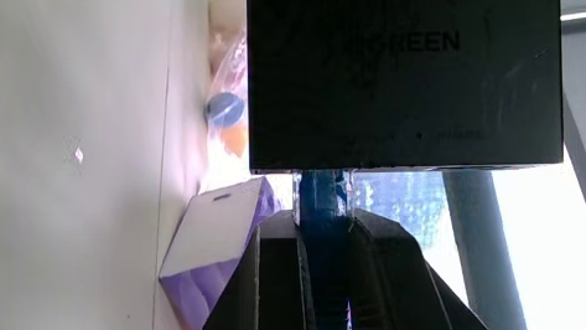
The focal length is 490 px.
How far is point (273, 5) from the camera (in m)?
0.08
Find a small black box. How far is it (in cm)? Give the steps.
Pixel: (405, 41)
Edges: (249, 46), (558, 39)
Size in pixels = √((558 − 249)² + (46 − 39)²) = 309 px
True size ≈ 4.9 cm
Depth = focal length × true size / size in pixels = 490 × 4.9 / 309 = 7.8 cm
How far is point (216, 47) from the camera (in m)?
0.48
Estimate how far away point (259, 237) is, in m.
0.09
